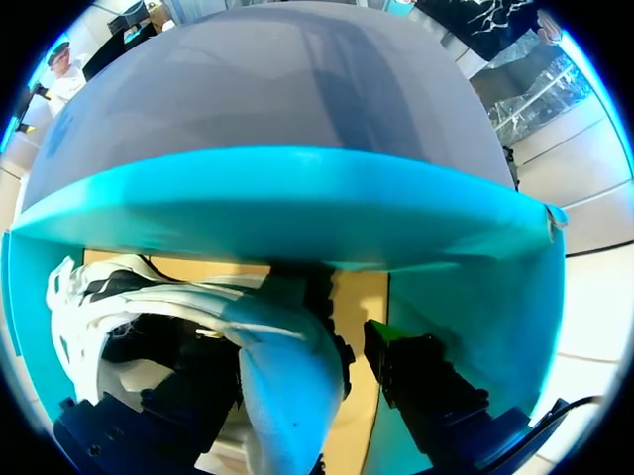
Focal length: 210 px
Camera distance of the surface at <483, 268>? I'd say 6.1 cm.
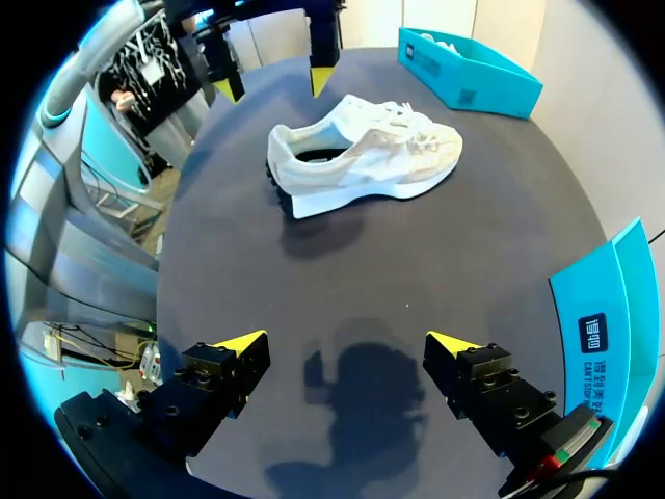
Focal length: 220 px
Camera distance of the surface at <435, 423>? I'd say 18.8 cm.
